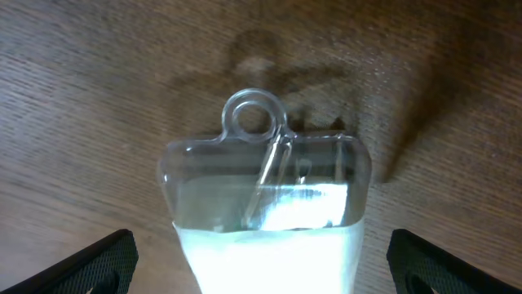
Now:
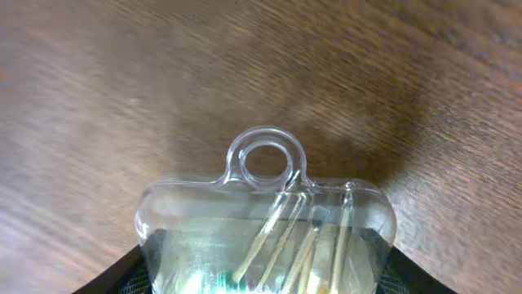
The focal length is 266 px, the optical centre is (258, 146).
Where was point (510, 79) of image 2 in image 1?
out of view
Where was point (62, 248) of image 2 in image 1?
out of view
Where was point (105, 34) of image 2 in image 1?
out of view
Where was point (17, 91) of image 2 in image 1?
out of view
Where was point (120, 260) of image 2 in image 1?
on the gripper
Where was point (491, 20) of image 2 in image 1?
out of view
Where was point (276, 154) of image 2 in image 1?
moved
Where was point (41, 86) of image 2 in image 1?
out of view
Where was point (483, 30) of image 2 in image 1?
out of view
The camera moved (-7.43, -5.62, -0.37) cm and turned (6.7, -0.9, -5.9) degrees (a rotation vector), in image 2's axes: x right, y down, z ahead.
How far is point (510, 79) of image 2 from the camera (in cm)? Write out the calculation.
In image 1: out of view, so can't triangulate
Depth ≈ 7.3 cm
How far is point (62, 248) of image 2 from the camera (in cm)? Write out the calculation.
In image 1: out of view, so can't triangulate
Depth ≈ 14.0 cm
